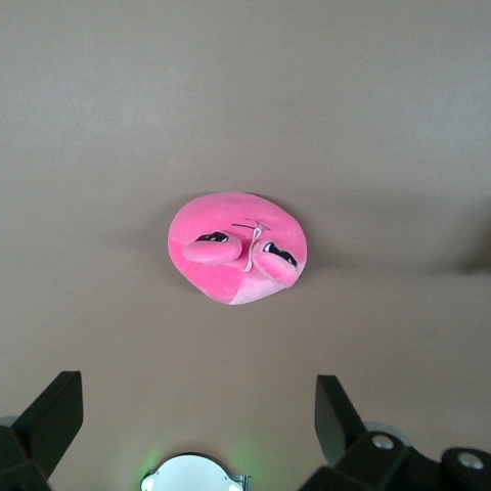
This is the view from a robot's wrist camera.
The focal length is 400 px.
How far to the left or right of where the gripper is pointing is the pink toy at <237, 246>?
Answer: Probably 2.4 centimeters to the right.
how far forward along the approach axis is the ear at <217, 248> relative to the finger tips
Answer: About 25.5 centimeters, forward only.
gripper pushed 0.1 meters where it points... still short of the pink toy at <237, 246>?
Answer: yes
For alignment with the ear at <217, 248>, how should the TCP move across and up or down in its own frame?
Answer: The gripper should go 0.3 centimeters to the right and 4.2 centimeters up.
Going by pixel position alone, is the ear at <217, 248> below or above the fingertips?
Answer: In the photo, the ear at <217, 248> is above the fingertips.
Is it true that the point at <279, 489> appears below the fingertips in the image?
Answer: Yes.
